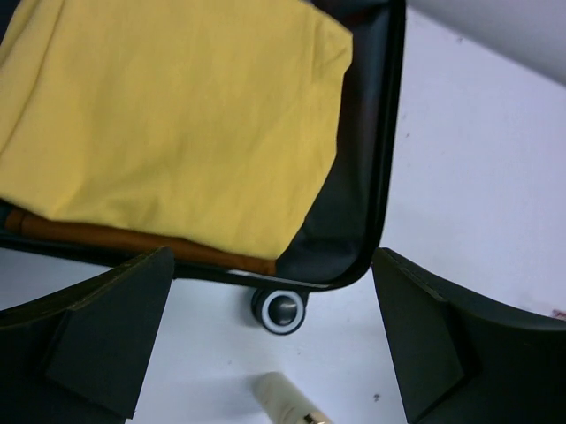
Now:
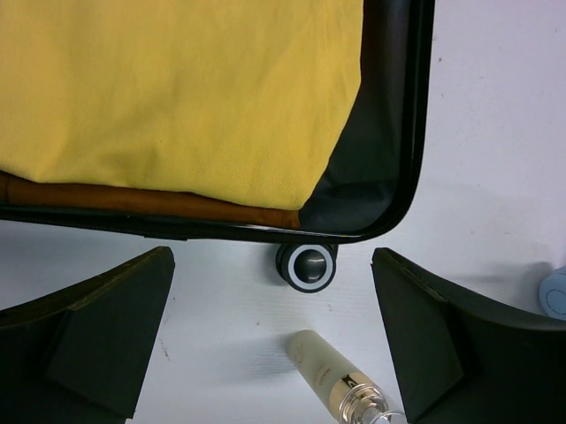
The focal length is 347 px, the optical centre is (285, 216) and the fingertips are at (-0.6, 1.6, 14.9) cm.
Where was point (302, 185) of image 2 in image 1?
[280, 238]
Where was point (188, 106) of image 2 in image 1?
[190, 165]
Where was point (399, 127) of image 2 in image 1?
[366, 193]
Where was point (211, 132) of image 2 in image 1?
[207, 189]
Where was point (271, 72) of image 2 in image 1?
[261, 143]
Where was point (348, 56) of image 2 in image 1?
[326, 135]
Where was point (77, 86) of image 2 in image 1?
[96, 140]
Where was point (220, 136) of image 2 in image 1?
[214, 192]
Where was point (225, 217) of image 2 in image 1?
[209, 261]
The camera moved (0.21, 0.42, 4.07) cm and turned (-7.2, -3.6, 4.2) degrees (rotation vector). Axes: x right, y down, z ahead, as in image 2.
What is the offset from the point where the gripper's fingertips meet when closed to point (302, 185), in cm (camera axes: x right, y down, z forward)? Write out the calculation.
In image 1: (280, 238)
Lens distortion: small
Corrected for the turn = (280, 238) rotated by (7.2, 3.6, -4.2) degrees = (302, 194)
Shift in y = 194 - 185 = 9 px, too small to triangulate
Estimated depth ~ 25.2 cm
Right of the camera = (x - centre x) * depth / focal length = (302 - 285) * 25.2 / 347 = 1.2 cm
Down from the camera = (y - centre y) * depth / focal length = (185 - 216) * 25.2 / 347 = -2.3 cm
Offset = (right, down, depth) - fingertips = (1.2, -2.3, 25.2) - (-0.6, 1.6, 14.9) = (1.8, -3.9, 10.3) cm
Is that point where the fingertips would close? no
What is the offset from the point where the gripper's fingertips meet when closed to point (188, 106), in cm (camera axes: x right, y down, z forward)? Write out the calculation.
In image 1: (190, 165)
Lens distortion: small
Corrected for the turn = (190, 165) rotated by (7.2, 3.6, -4.2) degrees = (206, 127)
Shift in y = 127 - 106 = 21 px
Pixels from centre = 127 - 216 = -89 px
Depth = (focal length * move down - pixels from centre * move ahead) / shift = (347 * 0.42 - (-89) * 4.07) / 21 = (145.74 - (-362.23)) / 21 = 507.97 / 21 = 24.2 cm
Right of the camera = (x - centre x) * depth / focal length = (188 - 285) * 24.2 / 347 = -6.8 cm
Down from the camera = (y - centre y) * depth / focal length = (106 - 216) * 24.2 / 347 = -7.7 cm
Offset = (right, down, depth) - fingertips = (-6.8, -7.7, 24.2) - (-0.6, 1.6, 14.9) = (-6.2, -9.3, 9.3) cm
Is that point where the fingertips would close? no
